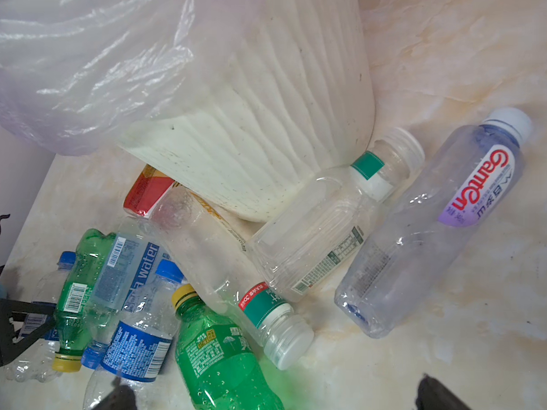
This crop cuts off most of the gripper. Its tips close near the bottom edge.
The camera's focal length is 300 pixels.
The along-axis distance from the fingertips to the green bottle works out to 9.5 cm.
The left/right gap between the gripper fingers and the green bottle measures 3.8 cm to the left.
